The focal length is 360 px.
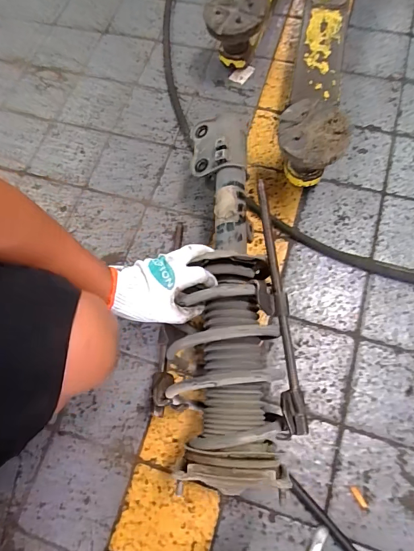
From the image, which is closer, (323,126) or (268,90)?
(323,126)

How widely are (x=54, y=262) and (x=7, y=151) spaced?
60.8cm

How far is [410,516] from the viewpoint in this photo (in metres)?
0.540

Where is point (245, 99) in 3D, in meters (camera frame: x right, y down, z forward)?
(0.089, -0.407, 0.824)

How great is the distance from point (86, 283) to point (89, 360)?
13.0cm

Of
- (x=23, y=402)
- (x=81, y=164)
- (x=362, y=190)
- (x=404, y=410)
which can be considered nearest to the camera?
(x=23, y=402)

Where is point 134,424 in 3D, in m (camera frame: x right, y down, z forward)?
(-0.124, 0.254, 0.609)

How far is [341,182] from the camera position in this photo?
73.2cm

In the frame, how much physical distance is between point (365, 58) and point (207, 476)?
93.4cm

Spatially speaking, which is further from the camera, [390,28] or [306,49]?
[390,28]

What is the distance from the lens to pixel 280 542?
1.762 feet

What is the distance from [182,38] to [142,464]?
3.171 feet

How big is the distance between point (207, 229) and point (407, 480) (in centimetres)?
54.4

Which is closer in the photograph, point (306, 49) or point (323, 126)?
point (323, 126)

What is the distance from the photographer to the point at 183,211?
0.747 m

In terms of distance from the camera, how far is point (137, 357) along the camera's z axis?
2.120 feet

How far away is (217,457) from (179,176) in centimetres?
56.0

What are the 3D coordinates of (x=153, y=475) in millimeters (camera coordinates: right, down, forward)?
(-87, 323, 578)

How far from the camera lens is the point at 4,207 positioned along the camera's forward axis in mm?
374

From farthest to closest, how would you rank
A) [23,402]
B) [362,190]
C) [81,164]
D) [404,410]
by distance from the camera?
[81,164] > [362,190] > [404,410] > [23,402]

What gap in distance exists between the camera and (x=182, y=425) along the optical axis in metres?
0.601

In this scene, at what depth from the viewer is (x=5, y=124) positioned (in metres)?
0.893

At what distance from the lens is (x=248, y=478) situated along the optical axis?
43.2cm
